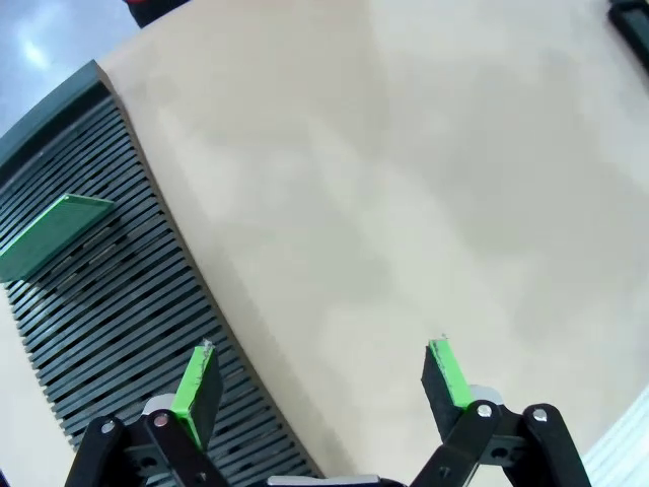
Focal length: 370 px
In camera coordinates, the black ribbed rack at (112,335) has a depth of 23.8 centimeters.
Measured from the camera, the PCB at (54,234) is 22.2 centimeters away.
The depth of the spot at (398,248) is 27.2 centimeters.
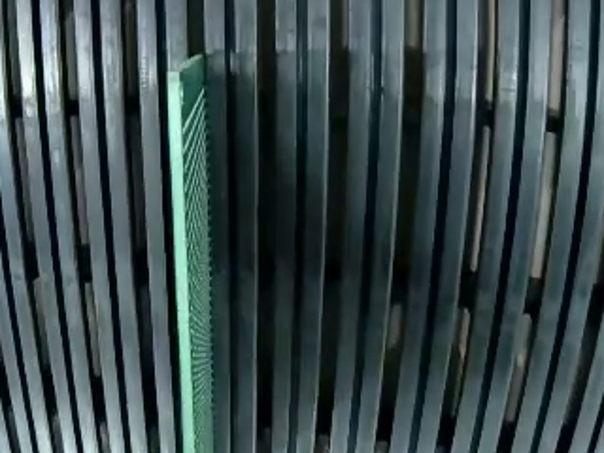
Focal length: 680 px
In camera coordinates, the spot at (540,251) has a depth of 15.6 centimeters.
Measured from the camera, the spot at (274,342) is 16.9 centimeters away.
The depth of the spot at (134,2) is 15.1 centimeters.
